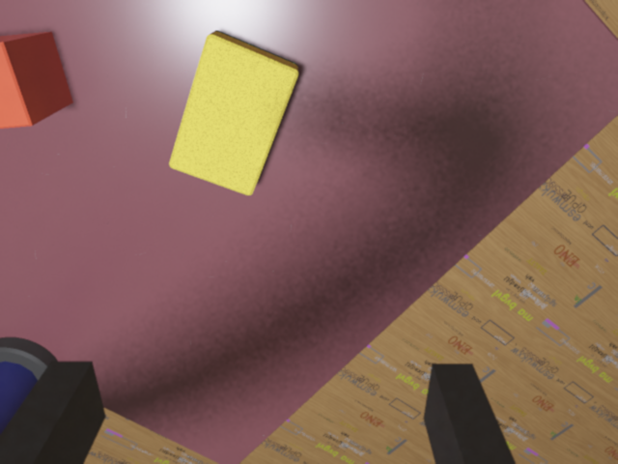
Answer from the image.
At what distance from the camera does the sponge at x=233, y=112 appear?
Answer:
15.0 inches
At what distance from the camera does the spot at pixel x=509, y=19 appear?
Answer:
15.2 inches
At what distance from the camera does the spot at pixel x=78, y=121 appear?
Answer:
16.4 inches
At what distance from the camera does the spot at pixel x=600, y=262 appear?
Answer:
52.3 inches
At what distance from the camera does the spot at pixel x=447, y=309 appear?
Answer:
54.7 inches
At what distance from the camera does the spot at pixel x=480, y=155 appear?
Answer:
17.2 inches
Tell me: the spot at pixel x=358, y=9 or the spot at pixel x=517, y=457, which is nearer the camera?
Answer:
the spot at pixel x=358, y=9
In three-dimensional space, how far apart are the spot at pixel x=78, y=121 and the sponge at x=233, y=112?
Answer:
5.6 inches
